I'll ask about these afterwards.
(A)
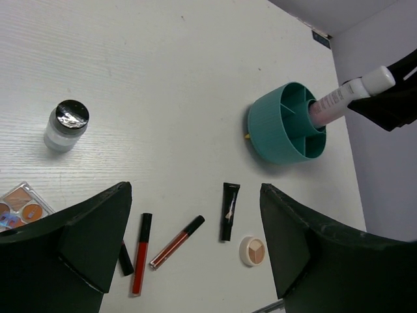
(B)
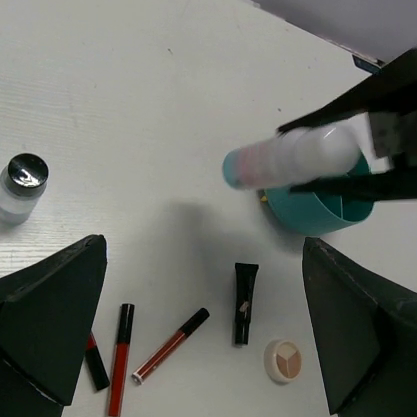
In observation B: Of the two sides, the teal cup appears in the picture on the right.
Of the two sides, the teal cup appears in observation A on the right.
